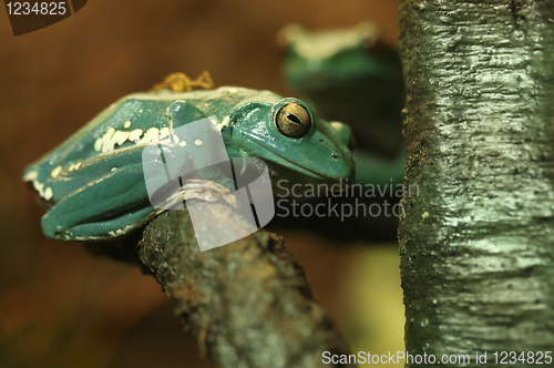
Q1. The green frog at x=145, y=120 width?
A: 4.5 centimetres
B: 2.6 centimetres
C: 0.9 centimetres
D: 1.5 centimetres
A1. B

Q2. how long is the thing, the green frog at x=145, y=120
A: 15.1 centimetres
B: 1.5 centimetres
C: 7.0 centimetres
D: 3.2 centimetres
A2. C

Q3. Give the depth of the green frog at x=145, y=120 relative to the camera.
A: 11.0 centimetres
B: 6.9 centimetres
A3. A

